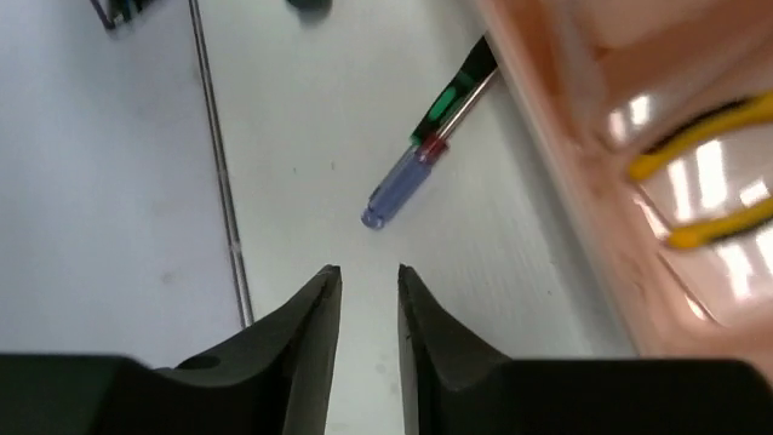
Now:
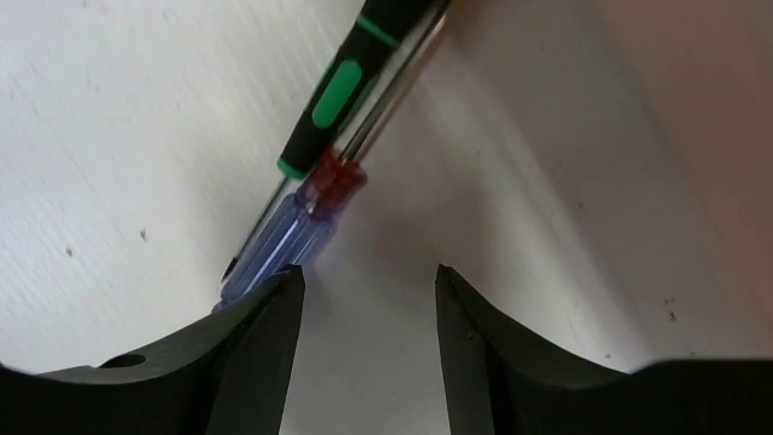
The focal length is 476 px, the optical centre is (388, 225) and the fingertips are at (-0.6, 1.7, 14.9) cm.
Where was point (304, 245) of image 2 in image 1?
[414, 176]
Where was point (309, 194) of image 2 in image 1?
[421, 150]
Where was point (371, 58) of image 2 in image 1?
[460, 89]
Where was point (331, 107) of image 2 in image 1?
[438, 109]
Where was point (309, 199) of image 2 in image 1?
[422, 154]
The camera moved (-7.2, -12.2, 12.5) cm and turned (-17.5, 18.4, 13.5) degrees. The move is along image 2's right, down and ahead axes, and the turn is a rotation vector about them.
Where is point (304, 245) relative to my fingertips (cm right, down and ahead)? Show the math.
Match in image 1: (414, 176)
Lens distortion: small
With the camera's turn undone = (414, 176) rotated by (17.5, -18.4, -13.5) degrees = (221, 28)
Parallax in y = 28 - 245 = -217 px
Pixels from centre = 28 - 225 = -197 px
Depth = (focal length · move down - pixels from centre · move ahead) / parallax = (476 · (-12.2) - (-197) · 12.5) / (-217) = (-5807.2 - (-2462.5)) / (-217) = -3344.7 / (-217) = 15.4 cm
Right of the camera = (x - centre x) · depth / focal length = (304 - 388) · 15.4 / 476 = -2.7 cm
Down from the camera = (y - centre y) · depth / focal length = (245 - 225) · 15.4 / 476 = 0.6 cm
Offset = (right, down, depth) - fingertips = (-2.7, 0.6, 15.4) - (-0.6, 1.7, 14.9) = (-2.1, -1.1, 0.5) cm
Between the fingers? maybe
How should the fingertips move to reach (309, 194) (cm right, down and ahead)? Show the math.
Match in image 1: (421, 150)
Lens distortion: small
With the camera's turn undone = (421, 150) rotated by (17.5, -18.4, -13.5) degrees = (220, -5)
Parallax in y = -5 - 194 = -199 px
Pixels from centre = -5 - 225 = -230 px
Depth = (focal length · move down - pixels from centre · move ahead) / parallax = (476 · (-12.2) - (-230) · 12.5) / (-199) = (-5807.2 - (-2875)) / (-199) = -2932.2 / (-199) = 14.7 cm
Right of the camera = (x - centre x) · depth / focal length = (309 - 388) · 14.7 / 476 = -2.4 cm
Down from the camera = (y - centre y) · depth / focal length = (194 - 225) · 14.7 / 476 = -1.0 cm
Offset = (right, down, depth) - fingertips = (-2.4, -1.0, 14.7) - (-0.6, 1.7, 14.9) = (-1.8, -2.7, -0.2) cm
Between the fingers? no
